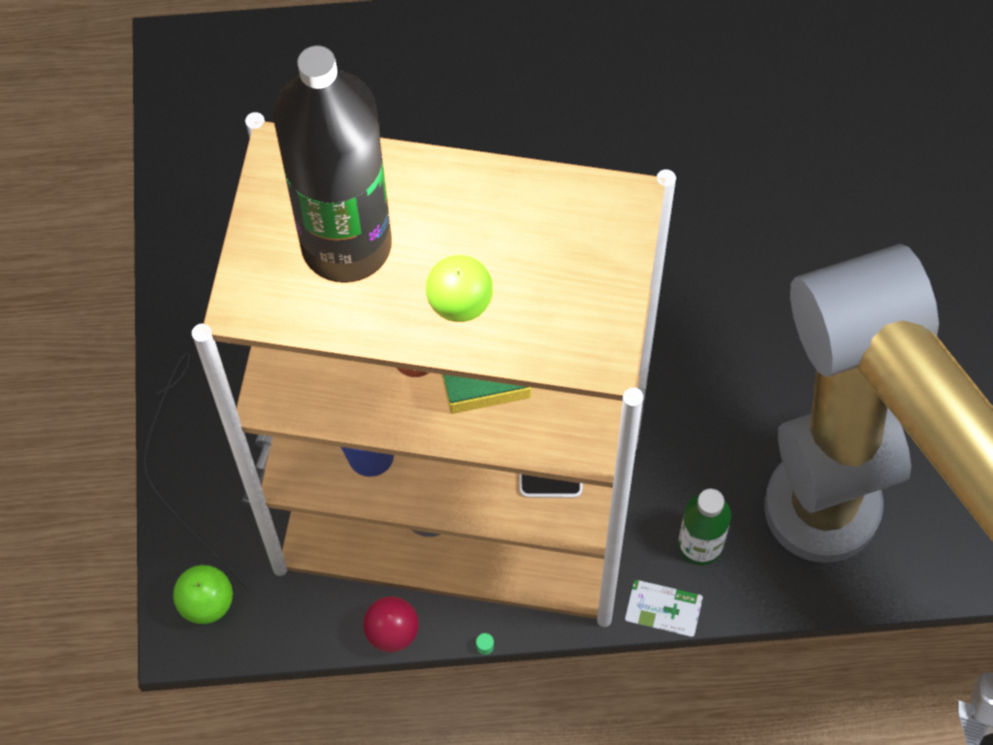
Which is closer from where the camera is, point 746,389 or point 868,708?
point 746,389

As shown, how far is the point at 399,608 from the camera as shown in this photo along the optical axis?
7.949 ft

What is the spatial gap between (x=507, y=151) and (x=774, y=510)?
627 millimetres

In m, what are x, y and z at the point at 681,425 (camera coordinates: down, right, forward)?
(0.067, 0.236, 2.585)

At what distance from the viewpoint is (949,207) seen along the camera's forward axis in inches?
106.74

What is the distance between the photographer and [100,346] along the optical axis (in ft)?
10.972

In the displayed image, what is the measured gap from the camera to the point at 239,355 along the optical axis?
8.634 feet

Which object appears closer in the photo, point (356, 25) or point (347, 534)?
point (347, 534)

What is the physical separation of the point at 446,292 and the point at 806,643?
146.8 centimetres

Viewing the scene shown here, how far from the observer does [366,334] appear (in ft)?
6.187

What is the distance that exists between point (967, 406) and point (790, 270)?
0.650 m

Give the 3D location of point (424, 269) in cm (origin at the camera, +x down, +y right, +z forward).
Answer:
(-9.8, -6.8, 191.3)

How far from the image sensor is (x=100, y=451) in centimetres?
326.8

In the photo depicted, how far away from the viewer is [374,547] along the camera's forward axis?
8.225 feet

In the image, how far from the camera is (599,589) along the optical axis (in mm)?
2482

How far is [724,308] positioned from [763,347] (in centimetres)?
7.4
